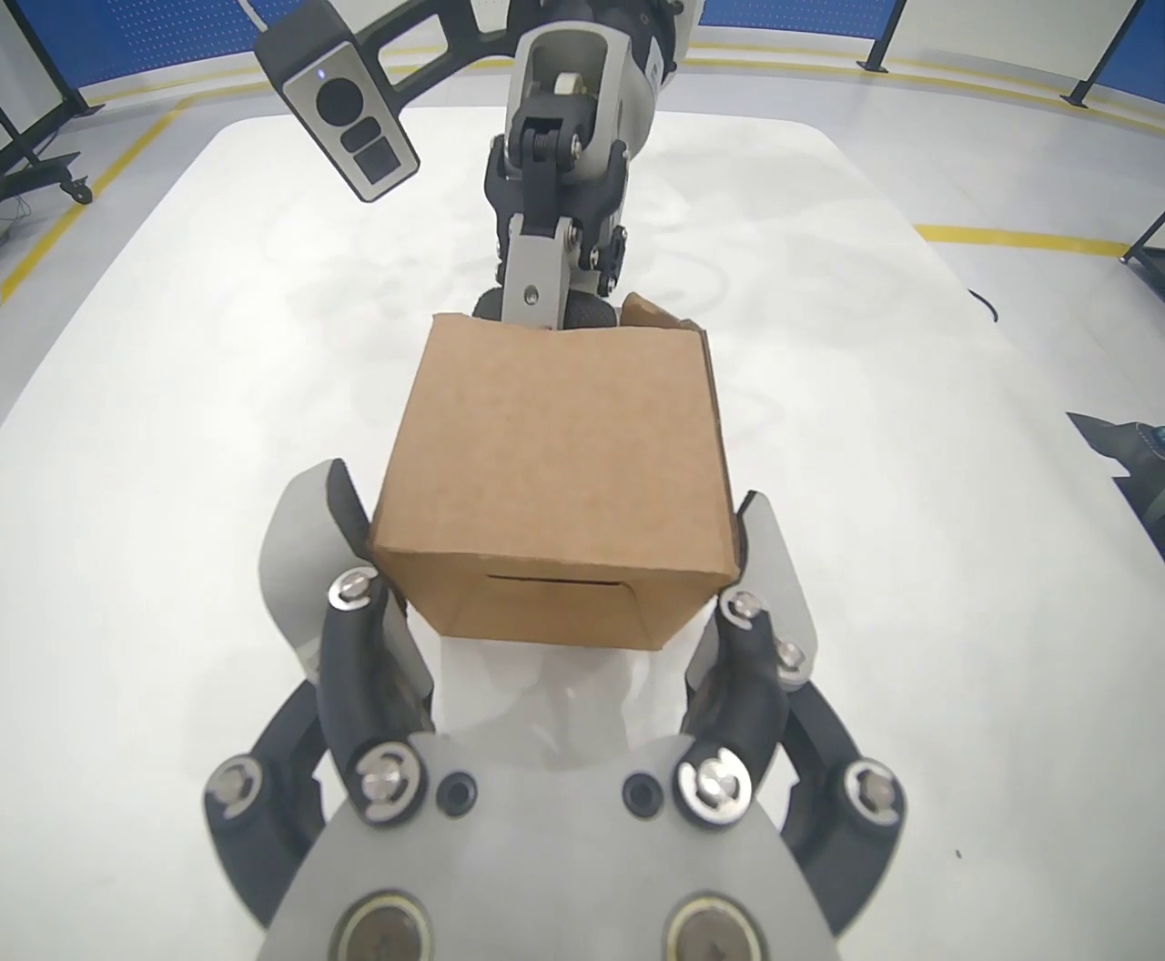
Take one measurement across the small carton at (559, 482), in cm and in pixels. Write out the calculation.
Physical size ≈ 7.7 cm
Endpoints: (386, 471), (730, 494)
Size in the image = √((730 − 386)² + (494 − 471)²) = 345 px
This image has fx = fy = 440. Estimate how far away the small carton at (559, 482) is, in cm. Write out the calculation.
Depth = focal length × physical size ÷ size in the image = 440 × 7.7 ÷ 345 = 9.8 cm
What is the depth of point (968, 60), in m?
2.310
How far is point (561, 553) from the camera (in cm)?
8.9
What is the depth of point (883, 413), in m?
0.224
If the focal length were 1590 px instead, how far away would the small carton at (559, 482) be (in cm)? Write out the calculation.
Depth = focal length × physical size ÷ size in the image = 1590 × 7.7 ÷ 345 = 35.5 cm
